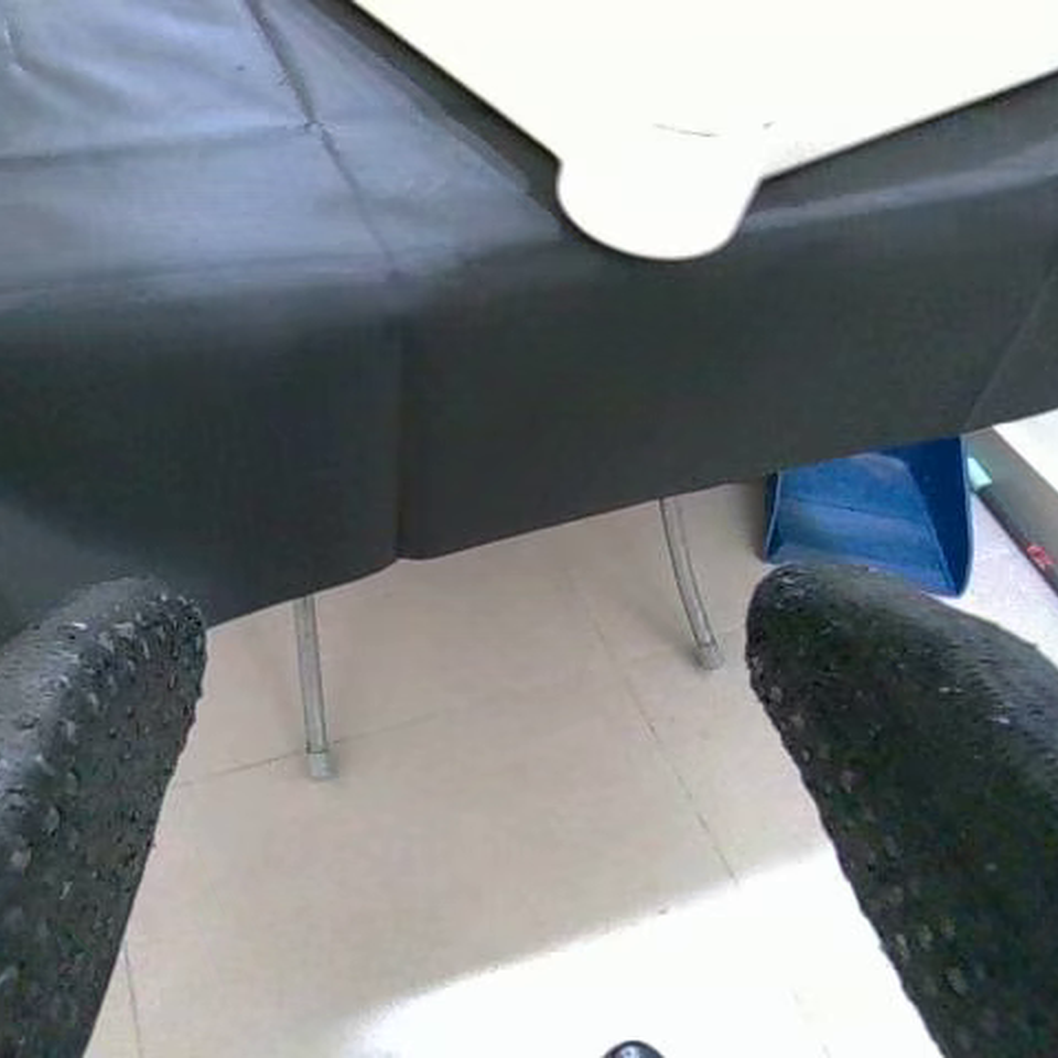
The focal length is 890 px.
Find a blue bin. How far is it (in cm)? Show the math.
Pixel: (871, 508)
Edge pixels: (768, 517), (970, 517)
Apparent size = 970 - 768 = 202 px
True size ≈ 23.6 cm
Distance = focal length × true size / apparent size = 890 × 23.6 / 202 = 104.0 cm
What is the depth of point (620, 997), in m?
0.780
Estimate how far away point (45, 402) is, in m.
0.227
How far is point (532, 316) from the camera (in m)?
0.255
